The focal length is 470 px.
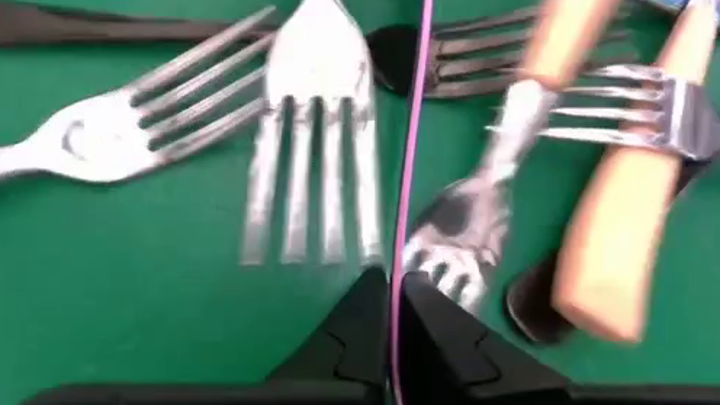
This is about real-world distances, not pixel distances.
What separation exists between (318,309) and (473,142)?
0.231ft

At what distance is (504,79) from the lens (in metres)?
0.151

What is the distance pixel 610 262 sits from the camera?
133 mm

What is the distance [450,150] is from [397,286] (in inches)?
2.58

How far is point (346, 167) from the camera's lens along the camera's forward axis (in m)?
0.138

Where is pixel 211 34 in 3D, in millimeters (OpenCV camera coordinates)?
(-44, -50, 138)

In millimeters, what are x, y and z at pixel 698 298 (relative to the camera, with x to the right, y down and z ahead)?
(109, 31, 154)

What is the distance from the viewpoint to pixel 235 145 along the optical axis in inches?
5.35

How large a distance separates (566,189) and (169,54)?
0.131 m

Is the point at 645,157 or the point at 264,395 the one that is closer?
the point at 264,395

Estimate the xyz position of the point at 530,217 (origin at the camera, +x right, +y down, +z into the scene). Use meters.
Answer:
(0.053, 0.005, 0.150)

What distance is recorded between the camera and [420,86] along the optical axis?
0.147 m

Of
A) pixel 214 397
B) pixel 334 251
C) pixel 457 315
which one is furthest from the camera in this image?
pixel 334 251

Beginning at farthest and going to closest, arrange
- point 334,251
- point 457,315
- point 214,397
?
point 334,251
point 457,315
point 214,397

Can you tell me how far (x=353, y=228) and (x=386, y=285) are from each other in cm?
4.2

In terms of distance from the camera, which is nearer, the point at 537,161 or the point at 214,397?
the point at 214,397

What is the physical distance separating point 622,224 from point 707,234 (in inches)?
1.88

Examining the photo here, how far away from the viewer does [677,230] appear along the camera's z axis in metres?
0.158

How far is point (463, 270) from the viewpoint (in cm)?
13.1

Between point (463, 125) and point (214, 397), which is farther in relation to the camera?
point (463, 125)

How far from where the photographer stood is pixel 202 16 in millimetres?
140

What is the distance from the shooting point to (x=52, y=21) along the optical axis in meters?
0.130

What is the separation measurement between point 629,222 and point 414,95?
2.85 inches
